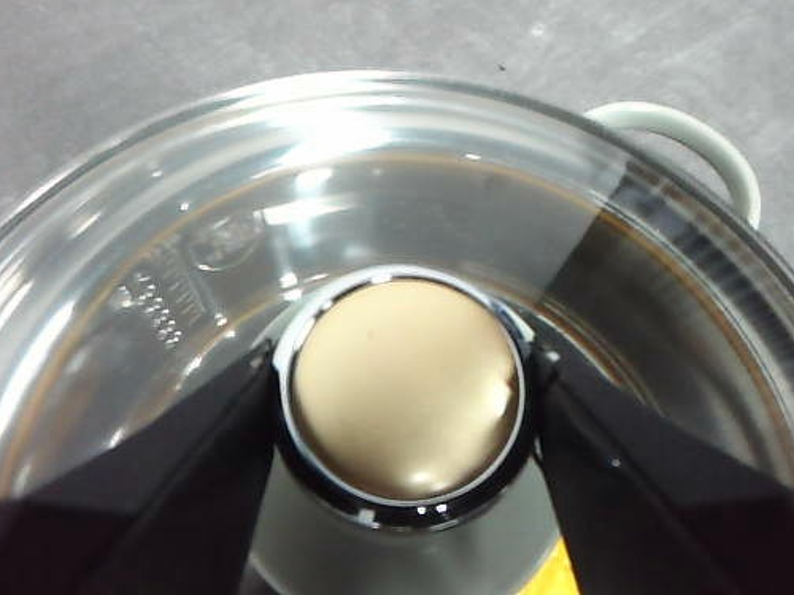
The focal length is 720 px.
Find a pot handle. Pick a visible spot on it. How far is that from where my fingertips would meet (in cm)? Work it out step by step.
Where the fingertips would meet: at (403, 360), depth ≈ 13.3 cm
Pot handle: at (631, 115), depth ≈ 25.7 cm
Ahead = object depth - fingertip depth = 25.7 - 13.3 = 12.4 cm
Right of the fingertips ≈ 8.1 cm
Down from the fingertips ≈ -6.3 cm
Straight-line distance = sqrt(ahead^2 + right^2 + down^2) = sqrt(12.4^2 + 8.1^2 + (-6.3)^2) = 16.1 cm
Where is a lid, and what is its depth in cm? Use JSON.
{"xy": [135, 276], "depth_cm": 21.6}
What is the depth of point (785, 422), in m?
0.20
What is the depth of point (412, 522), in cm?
10.8
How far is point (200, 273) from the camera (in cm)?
22.9
